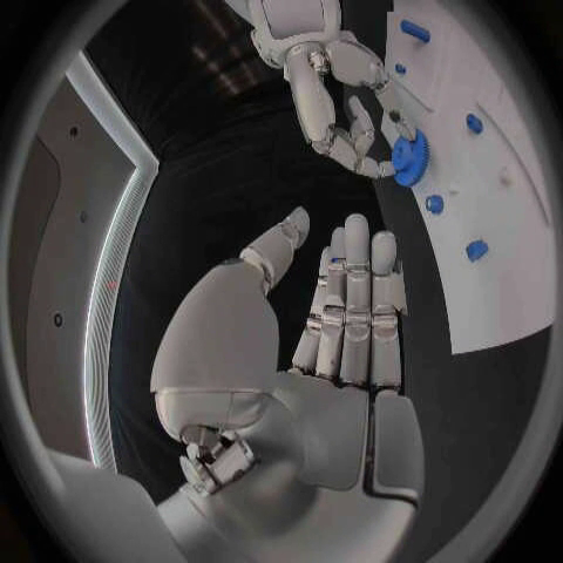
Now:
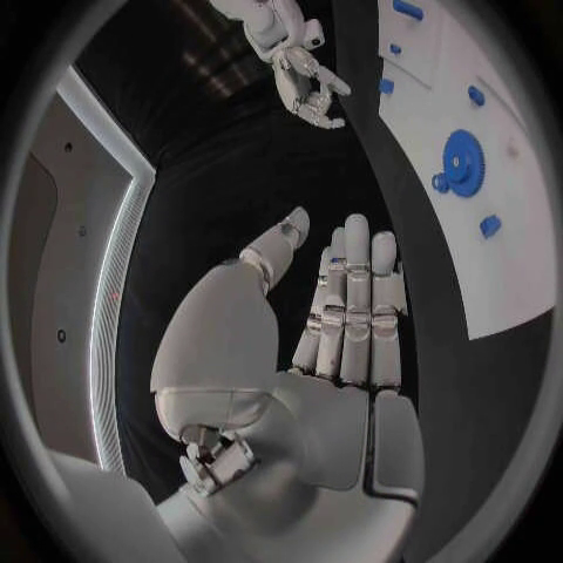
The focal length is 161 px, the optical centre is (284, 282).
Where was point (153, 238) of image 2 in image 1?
[153, 230]
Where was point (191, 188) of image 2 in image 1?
[194, 183]
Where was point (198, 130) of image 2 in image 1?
[204, 126]
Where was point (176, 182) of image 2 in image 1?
[179, 175]
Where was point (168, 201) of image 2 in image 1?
[170, 193]
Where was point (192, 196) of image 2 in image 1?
[194, 191]
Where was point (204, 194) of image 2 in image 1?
[206, 190]
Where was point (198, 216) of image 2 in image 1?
[199, 211]
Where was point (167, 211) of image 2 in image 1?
[168, 204]
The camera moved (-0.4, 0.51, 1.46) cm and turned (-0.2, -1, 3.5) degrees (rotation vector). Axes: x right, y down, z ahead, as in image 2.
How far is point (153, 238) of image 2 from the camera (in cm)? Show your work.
Match in image 1: (153, 230)
Lens distortion: too large to triangulate
Depth ≈ 112.0 cm
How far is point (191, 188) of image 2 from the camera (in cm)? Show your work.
Match in image 1: (194, 183)
Lens distortion: too large to triangulate
Depth ≈ 109.1 cm
